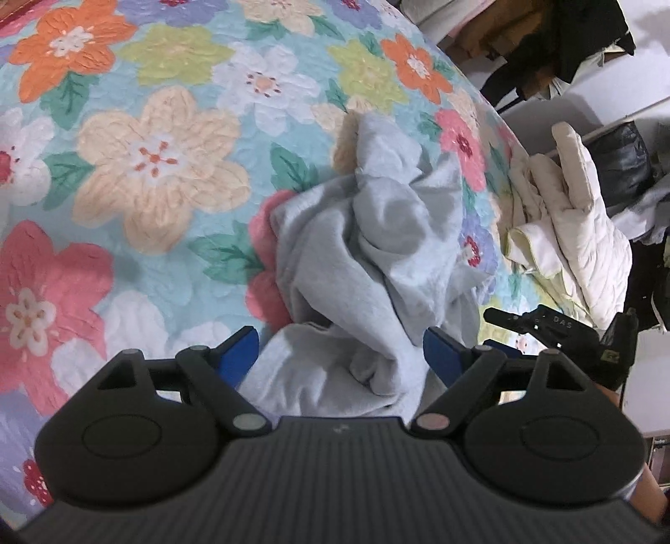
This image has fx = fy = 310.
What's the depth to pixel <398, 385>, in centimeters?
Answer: 23.2
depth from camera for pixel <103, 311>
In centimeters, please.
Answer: 19.0
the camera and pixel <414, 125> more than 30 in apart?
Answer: nope
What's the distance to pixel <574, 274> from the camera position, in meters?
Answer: 0.506
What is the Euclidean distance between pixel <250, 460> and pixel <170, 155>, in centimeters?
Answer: 28.1
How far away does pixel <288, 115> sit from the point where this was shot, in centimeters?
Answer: 33.0
